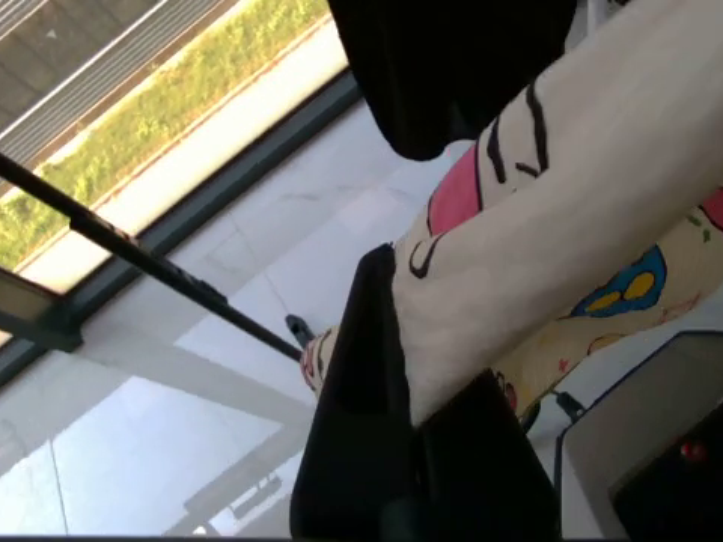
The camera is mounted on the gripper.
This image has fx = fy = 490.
**Is pixel [276, 250] further back in the scene than pixel [140, 170]? (Y/N)**
N.

**If I'm looking through this camera, how far away is pixel [103, 344]? A rough figure will do.**
1142 millimetres.

**Where along the depth axis is pixel [628, 405], counting from the camera? A rough figure will do.**
722 millimetres.

**What's the distance to pixel [148, 306] from the camera position? A rough figure will do.**
1154 millimetres.

